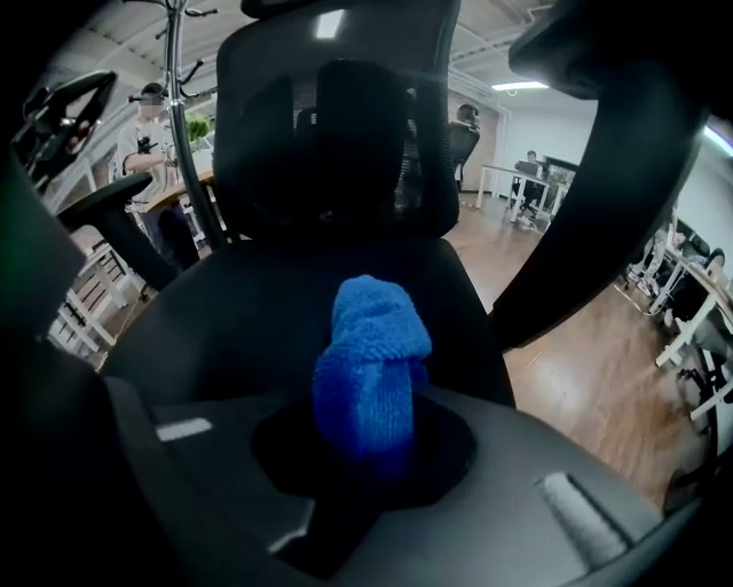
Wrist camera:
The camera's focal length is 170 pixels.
**Range to the cloth seen at (370, 373)?**
Roughly 0.064 m from the viewpoint.

**Taking 0.2 m as the threshold, is the point at (393, 369) beyond it from the camera? Answer yes or no.**
no

**Find the real distance, not the image one, between the cloth seen at (370, 373) and the point at (323, 377).**
It comes to 0.021 m.

**What's the z-distance of the point at (393, 372) from the camera?**
Roughly 0.067 m.

